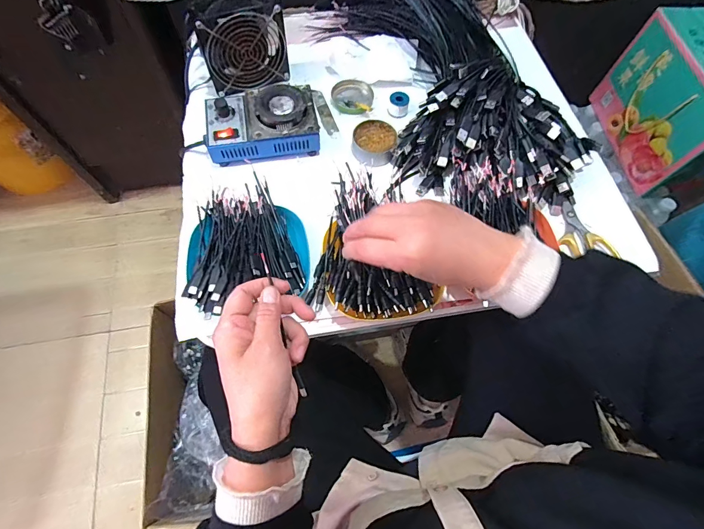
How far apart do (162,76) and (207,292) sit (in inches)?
24.39

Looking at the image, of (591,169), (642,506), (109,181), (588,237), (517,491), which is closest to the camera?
(642,506)

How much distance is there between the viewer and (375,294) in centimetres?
40.9

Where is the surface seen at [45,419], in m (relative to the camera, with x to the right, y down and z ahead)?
(-0.706, 0.358, 0.851)

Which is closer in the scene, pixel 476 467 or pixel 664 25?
pixel 476 467

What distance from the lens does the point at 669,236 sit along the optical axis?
2.290 feet

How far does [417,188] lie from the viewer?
1.672 feet

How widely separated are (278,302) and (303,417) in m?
0.264

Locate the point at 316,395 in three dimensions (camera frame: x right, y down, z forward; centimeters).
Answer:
(-5.2, 19.2, 54.4)

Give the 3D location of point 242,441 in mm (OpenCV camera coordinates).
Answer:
(-81, 131, 274)

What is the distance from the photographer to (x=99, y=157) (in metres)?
0.934

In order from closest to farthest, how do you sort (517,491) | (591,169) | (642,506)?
(642,506)
(517,491)
(591,169)

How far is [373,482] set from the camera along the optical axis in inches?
16.77

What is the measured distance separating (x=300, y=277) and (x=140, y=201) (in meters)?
0.874

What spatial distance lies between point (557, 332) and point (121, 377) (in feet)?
3.144

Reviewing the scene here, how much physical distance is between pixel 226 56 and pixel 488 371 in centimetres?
58.7

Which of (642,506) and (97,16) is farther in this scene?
(97,16)

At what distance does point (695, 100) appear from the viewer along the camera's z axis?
712 millimetres

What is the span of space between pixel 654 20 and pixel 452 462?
3.223 feet

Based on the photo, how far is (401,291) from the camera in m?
0.400

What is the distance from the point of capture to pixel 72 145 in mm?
885

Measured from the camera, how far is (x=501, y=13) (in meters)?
0.662

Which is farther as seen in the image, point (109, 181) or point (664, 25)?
point (109, 181)
